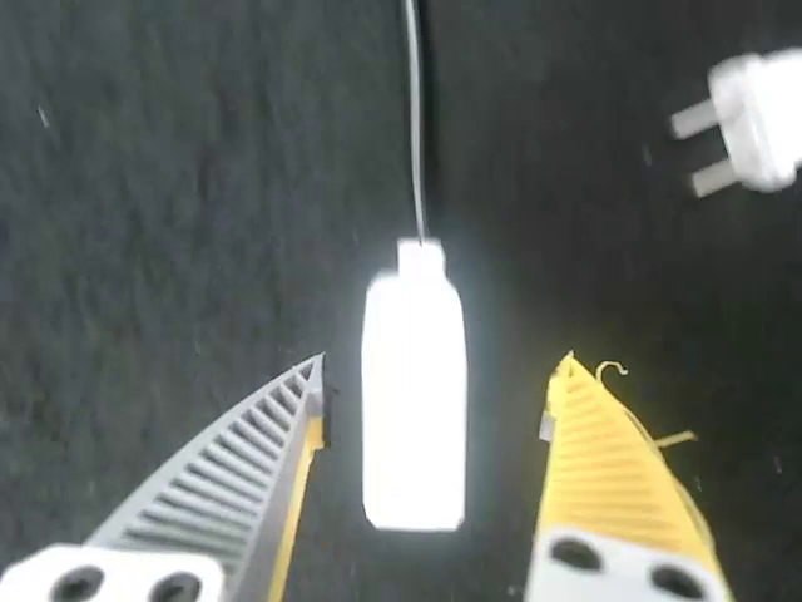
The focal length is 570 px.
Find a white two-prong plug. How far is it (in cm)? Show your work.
Location: (756, 90)
Opposite edges: (734, 57), (742, 183)
Size in the image = √((742 − 734)² + (183 − 57)²) = 126 px
Actual size ≈ 2.5 cm
Depth = focal length × actual size / size in the image = 570 × 2.5 / 126 = 11.3 cm
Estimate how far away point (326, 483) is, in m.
0.138
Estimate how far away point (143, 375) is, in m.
0.131
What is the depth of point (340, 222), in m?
0.122
